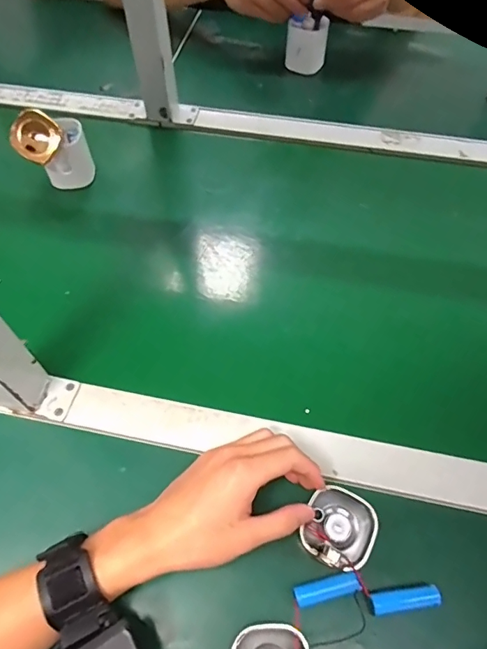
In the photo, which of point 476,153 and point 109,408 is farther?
point 476,153

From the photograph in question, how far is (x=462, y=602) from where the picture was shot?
13.48 inches

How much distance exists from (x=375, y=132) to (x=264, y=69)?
245 millimetres

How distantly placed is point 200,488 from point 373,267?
37.1cm

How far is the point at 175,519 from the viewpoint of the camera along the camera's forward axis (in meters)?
0.317

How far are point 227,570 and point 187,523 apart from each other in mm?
71

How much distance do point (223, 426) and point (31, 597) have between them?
7.25 inches

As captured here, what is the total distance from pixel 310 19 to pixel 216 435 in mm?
627

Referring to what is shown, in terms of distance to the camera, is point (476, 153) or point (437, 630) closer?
point (437, 630)

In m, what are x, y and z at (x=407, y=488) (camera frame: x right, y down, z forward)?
(0.136, 0.136, 0.376)

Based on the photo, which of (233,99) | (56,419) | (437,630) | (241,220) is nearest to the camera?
(437,630)

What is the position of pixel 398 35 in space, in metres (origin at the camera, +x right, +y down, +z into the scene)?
(0.275, -0.513, 0.805)

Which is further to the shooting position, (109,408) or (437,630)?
(109,408)

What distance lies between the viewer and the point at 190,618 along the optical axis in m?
0.336

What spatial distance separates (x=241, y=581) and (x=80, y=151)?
0.498 meters

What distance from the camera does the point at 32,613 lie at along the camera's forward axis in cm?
29.0

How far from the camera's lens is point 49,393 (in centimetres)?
41.9

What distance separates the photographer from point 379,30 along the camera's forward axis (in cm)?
81.3

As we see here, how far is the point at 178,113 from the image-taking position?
0.645 m

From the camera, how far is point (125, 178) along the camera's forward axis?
1.992 ft

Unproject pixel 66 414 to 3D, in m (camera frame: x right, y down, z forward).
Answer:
(-0.160, 0.081, 0.410)

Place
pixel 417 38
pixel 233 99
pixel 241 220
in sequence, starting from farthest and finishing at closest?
pixel 417 38 > pixel 233 99 > pixel 241 220

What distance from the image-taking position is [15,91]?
2.286ft
